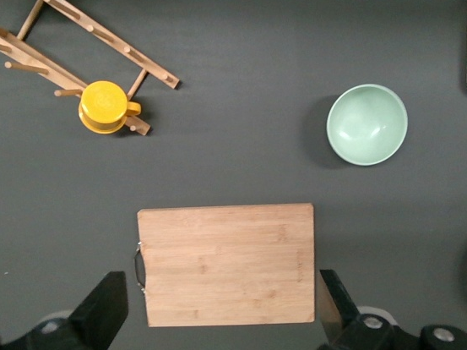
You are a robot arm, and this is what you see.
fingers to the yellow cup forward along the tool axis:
35 cm
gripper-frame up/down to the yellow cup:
Up 12 cm
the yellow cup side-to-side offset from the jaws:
Left 20 cm
